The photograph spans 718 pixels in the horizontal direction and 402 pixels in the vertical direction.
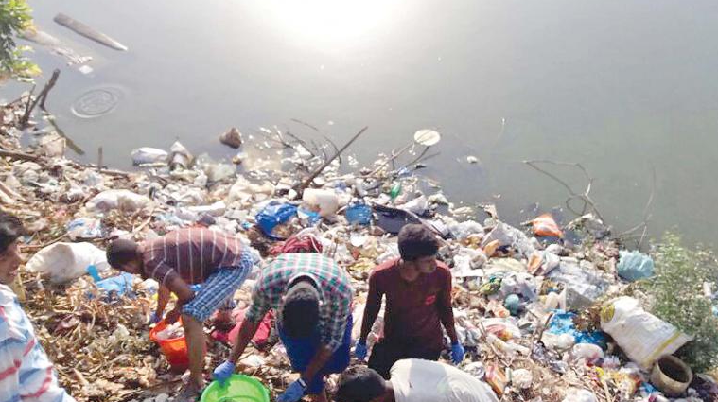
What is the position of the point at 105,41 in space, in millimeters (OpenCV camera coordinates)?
(-3885, -2450, 8483)

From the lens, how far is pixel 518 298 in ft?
14.7

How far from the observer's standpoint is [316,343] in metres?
2.69

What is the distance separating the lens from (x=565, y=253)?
18.1 feet

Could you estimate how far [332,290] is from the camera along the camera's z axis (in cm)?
251

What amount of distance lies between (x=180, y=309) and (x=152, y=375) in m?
0.49

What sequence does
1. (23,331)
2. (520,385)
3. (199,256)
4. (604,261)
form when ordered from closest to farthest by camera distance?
(23,331) → (199,256) → (520,385) → (604,261)

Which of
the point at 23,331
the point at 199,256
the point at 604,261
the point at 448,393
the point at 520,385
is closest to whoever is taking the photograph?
the point at 23,331

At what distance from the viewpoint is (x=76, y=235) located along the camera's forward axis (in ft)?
13.9

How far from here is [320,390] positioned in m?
2.86

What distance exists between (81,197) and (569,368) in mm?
4268

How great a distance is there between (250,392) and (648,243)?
5.03 m

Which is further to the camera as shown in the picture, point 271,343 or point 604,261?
point 604,261

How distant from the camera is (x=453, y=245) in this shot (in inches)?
209

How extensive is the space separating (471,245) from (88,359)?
3.55m

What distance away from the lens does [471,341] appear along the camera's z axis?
12.2 feet

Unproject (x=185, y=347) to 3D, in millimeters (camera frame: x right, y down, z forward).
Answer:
(-965, 817, 3085)

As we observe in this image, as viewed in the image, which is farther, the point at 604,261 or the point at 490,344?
the point at 604,261

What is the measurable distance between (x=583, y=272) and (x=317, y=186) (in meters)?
2.88

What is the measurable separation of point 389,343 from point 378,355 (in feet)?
0.29

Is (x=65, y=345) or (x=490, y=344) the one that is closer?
(x=65, y=345)

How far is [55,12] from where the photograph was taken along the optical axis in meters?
9.03

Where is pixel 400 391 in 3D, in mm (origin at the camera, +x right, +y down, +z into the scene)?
(165, 754, 2191)
